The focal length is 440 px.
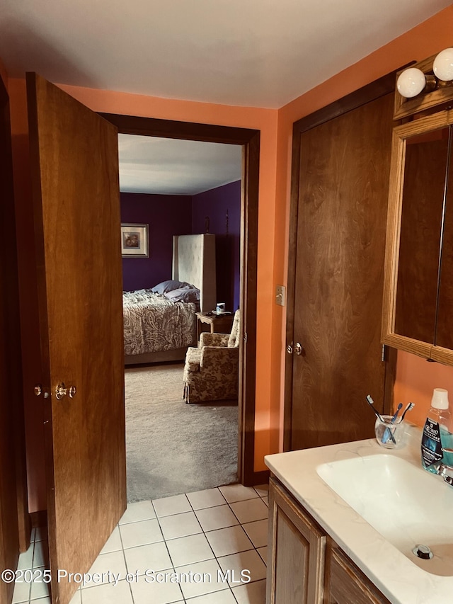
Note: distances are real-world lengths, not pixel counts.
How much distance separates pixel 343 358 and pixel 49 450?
1245 millimetres

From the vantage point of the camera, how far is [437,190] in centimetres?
130

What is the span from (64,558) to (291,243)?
68.8 inches

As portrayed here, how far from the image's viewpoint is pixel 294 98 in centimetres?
225

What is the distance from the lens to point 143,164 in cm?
451

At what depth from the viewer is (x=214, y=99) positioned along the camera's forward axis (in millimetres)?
2264

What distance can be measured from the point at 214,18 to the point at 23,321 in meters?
1.56

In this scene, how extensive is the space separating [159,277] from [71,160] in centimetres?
577

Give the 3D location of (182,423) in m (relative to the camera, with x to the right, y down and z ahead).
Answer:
(-0.37, 1.01, 3.63)

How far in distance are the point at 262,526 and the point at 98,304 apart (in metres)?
1.42

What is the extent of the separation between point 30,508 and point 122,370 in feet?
2.79

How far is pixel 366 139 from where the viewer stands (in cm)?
172

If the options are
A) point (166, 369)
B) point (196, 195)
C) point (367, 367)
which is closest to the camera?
point (367, 367)

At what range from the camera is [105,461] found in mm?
2121

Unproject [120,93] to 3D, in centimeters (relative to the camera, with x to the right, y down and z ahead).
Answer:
(-53, -103, 217)

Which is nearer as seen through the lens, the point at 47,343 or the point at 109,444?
the point at 47,343

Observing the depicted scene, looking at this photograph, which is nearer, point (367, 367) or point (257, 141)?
point (367, 367)

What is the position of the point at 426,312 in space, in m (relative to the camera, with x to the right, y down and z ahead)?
(0.61, 0.03, 1.34)

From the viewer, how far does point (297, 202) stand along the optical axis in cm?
224

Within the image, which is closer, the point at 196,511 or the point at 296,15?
the point at 296,15

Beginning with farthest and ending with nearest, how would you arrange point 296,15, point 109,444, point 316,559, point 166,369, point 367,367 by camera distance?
point 166,369 > point 109,444 > point 367,367 > point 296,15 > point 316,559

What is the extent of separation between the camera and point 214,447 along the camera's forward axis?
10.4 feet

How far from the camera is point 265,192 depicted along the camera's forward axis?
249 centimetres
